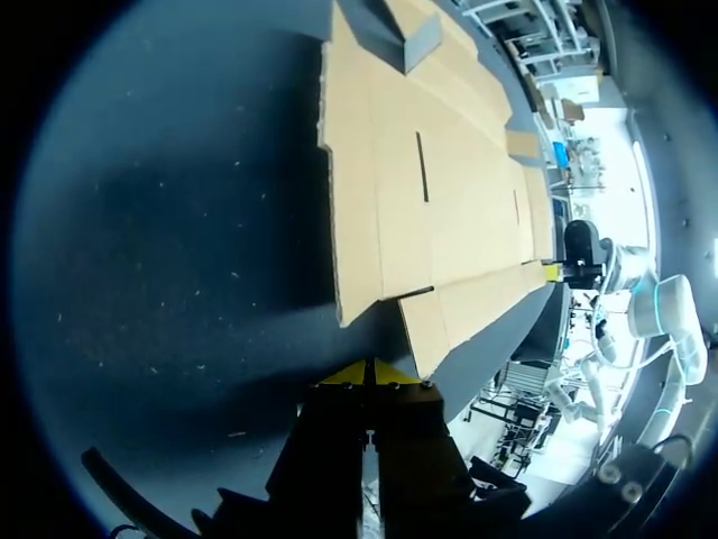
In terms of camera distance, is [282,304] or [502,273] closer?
[282,304]

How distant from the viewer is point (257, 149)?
0.218 ft

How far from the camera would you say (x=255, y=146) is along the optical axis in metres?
0.066

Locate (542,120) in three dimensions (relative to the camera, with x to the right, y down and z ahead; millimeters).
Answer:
(1022, -929, 876)

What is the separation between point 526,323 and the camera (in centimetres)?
30.2

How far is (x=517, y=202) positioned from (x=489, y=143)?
0.092 meters

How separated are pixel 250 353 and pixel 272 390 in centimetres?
1.7

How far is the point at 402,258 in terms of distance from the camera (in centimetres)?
11.2

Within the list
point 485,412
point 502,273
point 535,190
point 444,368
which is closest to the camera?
point 444,368

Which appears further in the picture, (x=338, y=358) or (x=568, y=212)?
(x=568, y=212)

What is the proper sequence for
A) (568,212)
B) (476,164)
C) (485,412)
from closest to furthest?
(476,164) < (485,412) < (568,212)

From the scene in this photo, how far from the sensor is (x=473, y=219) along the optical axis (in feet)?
0.539

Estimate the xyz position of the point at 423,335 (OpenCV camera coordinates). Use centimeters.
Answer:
(2.5, 2.6, 10.5)

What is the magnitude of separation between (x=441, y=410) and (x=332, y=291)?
60 millimetres

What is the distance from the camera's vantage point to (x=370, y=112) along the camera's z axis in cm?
9.3

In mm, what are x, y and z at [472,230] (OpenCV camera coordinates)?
(77, -35, 163)

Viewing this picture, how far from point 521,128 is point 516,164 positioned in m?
0.180

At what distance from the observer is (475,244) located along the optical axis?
0.165 metres

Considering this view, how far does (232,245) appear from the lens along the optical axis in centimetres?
6.5

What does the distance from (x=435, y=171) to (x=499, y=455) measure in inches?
218.21

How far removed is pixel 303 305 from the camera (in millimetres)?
82

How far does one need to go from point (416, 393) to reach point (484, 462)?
3.245 metres

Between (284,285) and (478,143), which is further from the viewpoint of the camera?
(478,143)
